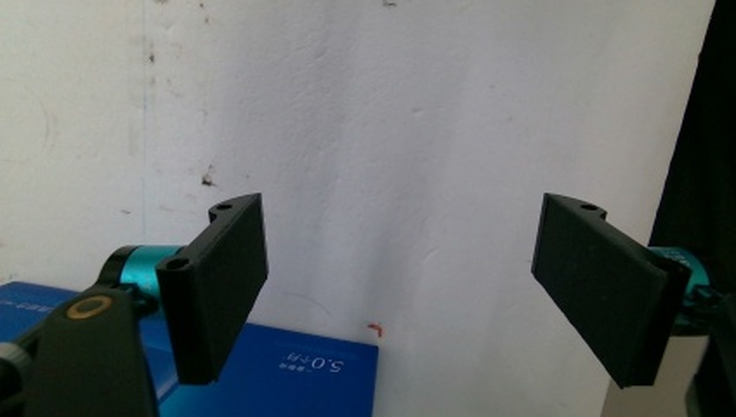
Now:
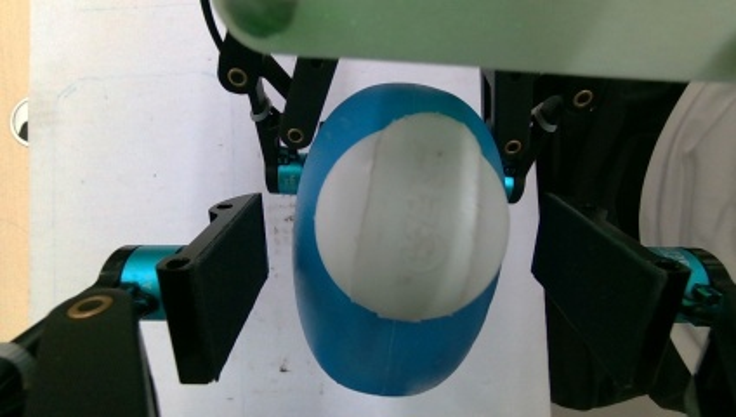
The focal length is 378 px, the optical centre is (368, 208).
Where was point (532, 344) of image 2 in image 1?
[630, 214]
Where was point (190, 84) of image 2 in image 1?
out of view
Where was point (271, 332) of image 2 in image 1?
[193, 118]
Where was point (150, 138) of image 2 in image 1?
out of view
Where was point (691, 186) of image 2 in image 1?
out of view
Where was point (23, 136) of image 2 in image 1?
out of view
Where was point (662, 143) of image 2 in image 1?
out of view
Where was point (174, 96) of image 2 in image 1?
out of view
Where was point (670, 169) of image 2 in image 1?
out of view
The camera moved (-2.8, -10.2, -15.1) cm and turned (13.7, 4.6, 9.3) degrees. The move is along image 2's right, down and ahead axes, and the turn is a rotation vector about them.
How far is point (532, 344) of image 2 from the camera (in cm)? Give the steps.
Match in image 1: (630, 214)
Lens distortion: small
With the camera's turn undone = (630, 214) rotated by (-13.7, -4.6, -9.3) degrees = (597, 264)
Parallax in y = 264 - 344 = -80 px
Pixels from centre = 264 - 208 = 56 px
Depth = (focal length * move down - pixels from centre * move ahead) / parallax = (378 * (-10.2) - 56 * (-15.1)) / (-80) = (-3855.6 - (-845.6)) / (-80) = -3010 / (-80) = 37.6 cm
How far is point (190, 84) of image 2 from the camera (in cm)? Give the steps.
Match in image 1: out of view, so can't triangulate
Estimated depth: about 37.5 cm
